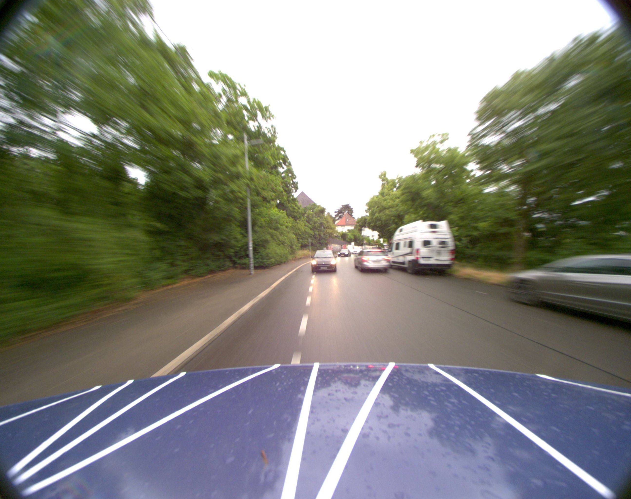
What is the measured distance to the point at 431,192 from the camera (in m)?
13.3

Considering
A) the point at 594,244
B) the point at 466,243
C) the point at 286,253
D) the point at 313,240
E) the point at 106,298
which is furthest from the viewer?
the point at 313,240

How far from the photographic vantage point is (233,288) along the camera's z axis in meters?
9.20

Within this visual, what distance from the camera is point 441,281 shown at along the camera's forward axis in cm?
1069

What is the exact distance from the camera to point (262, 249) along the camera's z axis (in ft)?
55.0

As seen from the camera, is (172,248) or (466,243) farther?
(466,243)

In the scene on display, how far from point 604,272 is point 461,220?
1112 centimetres

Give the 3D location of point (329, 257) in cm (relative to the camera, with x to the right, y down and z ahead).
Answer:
(97, 61, 1609)

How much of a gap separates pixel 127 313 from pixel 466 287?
1175 centimetres

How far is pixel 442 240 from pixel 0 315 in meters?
15.3

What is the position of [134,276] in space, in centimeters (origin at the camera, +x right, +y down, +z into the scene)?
(-683, 102, 845)

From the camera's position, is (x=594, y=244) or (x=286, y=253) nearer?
(x=594, y=244)

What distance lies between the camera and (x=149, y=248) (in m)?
9.46

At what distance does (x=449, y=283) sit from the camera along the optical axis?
10107 millimetres

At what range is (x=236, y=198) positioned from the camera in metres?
9.82

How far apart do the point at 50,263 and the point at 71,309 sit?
150 centimetres

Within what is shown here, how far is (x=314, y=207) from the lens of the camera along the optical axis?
140 feet

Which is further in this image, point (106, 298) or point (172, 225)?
point (172, 225)

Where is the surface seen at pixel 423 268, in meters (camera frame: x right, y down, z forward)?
(5.89, 1.03, 12.06)

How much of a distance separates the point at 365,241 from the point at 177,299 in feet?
233

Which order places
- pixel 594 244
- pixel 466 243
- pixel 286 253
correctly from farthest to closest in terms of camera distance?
pixel 466 243, pixel 286 253, pixel 594 244

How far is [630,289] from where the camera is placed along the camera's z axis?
3749mm

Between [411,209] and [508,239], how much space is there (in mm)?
8204
